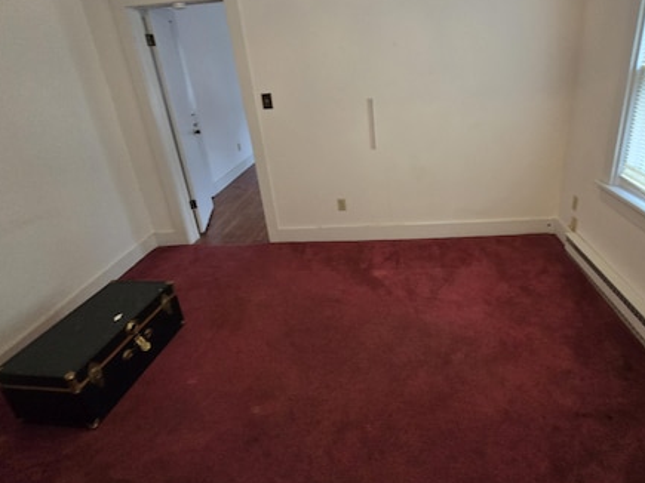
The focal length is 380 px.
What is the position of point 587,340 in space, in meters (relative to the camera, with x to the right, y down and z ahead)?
(1.47, 0.54, 1.95)

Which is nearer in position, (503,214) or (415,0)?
(415,0)

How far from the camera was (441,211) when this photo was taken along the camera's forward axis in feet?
10.3

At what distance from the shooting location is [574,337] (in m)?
1.99

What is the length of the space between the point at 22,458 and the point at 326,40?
9.59ft

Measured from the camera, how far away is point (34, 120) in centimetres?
266

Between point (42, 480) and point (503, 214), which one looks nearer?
point (42, 480)

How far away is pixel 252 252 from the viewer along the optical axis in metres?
3.47

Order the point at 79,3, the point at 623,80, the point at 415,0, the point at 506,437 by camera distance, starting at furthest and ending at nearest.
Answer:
1. the point at 79,3
2. the point at 415,0
3. the point at 623,80
4. the point at 506,437

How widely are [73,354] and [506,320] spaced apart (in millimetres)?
2275

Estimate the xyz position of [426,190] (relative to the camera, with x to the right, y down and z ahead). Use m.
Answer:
(0.90, -0.44, 3.10)

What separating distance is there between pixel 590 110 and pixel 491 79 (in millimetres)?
718

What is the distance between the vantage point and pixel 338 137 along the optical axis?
306cm

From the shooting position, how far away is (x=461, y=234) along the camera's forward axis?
10.4 feet

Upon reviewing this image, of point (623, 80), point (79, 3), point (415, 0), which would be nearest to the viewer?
point (623, 80)

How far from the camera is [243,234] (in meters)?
3.86

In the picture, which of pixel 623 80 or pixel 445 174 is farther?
pixel 445 174

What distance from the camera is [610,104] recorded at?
2.08m

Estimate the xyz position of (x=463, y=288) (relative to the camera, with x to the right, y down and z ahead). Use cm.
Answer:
(99, 31, 253)

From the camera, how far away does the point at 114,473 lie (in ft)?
5.83

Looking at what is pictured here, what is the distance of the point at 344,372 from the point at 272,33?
2437mm

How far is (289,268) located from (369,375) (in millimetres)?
1318

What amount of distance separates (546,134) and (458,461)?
7.85 feet
